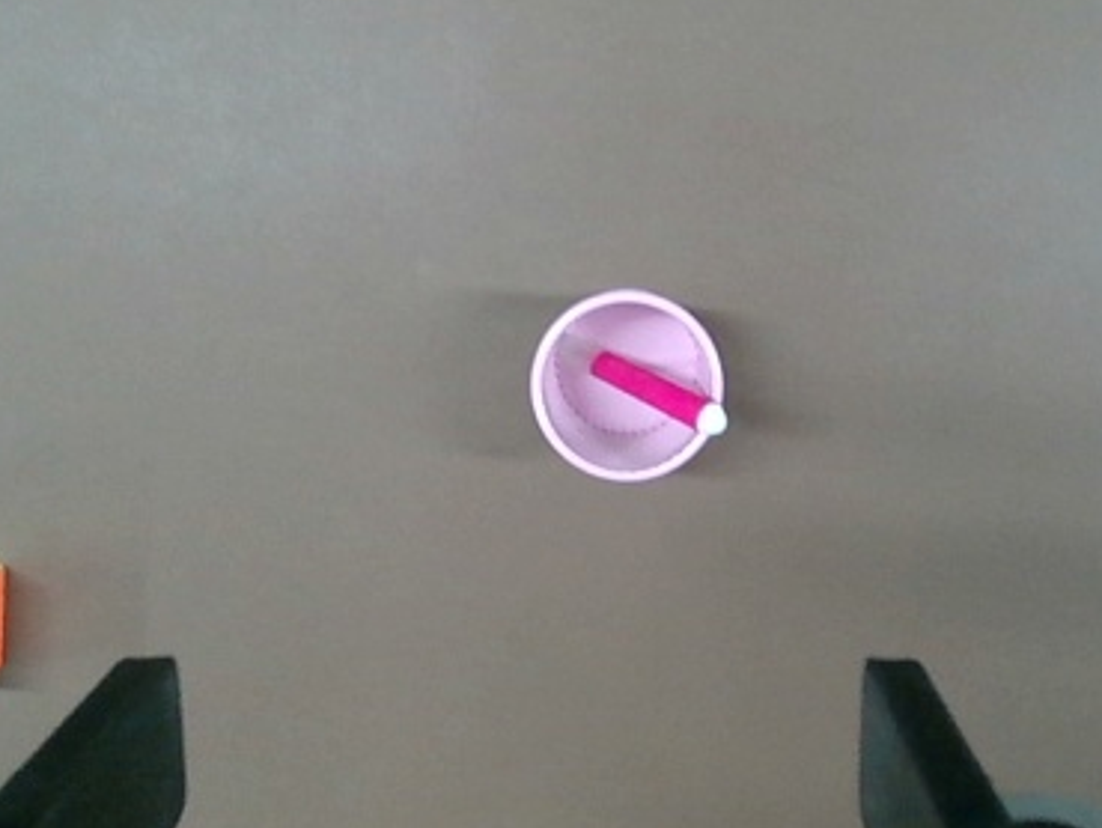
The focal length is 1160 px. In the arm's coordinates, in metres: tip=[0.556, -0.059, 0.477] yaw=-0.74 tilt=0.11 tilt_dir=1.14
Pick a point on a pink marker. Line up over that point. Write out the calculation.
Pink marker: pixel (668, 397)
Going straight down, the gripper lands at: (607, 426)
Error right in the picture ≈ 0.031 m
Error up in the picture ≈ 0.021 m
Picture right, in the arm's axes = (cos(yaw), sin(yaw)) = (cos(-0.74), sin(-0.74)) = (0.738, -0.674)
Picture up, in the arm's axes = (-sin(yaw), cos(yaw)) = (0.674, 0.738)
Move = error right * picture right + error up * picture up = 0.031 * (0.738, -0.674) + 0.021 * (0.674, 0.738) = (0.037, -0.005) m
New position = tip + move = (0.556, -0.059) + (0.037, -0.005) = (0.593, -0.064) m
Length of the move = sqrt(0.037^2 + (-0.005)^2) = 0.037 m
Lined up before moving (within 0.02 m)? 0.037 >= 0.02, so no
